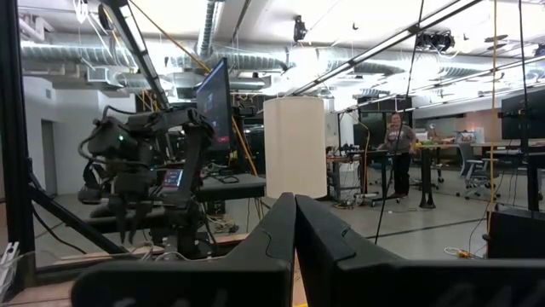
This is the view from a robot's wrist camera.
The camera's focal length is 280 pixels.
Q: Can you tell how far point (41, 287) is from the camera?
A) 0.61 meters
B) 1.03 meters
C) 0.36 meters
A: A
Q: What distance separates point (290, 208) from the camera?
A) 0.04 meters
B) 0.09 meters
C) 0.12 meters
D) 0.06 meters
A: B
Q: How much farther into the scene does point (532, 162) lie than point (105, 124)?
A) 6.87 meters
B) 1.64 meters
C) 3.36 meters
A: B
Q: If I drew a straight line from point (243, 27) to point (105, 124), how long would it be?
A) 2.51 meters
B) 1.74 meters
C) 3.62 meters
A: C
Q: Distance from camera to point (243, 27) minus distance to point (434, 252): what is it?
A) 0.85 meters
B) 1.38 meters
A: B
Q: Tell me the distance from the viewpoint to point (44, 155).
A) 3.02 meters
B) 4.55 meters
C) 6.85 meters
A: B
